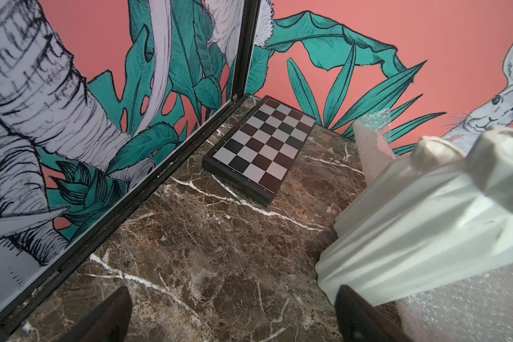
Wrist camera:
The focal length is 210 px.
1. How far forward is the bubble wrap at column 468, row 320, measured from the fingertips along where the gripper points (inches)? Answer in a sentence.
The remaining forward travel before the fingers are even with the bubble wrap at column 468, row 320 is 4.7 inches.
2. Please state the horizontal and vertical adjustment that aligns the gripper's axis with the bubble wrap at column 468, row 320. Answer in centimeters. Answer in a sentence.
It's 34.4 centimeters to the right and 21.9 centimeters down in the gripper's frame.
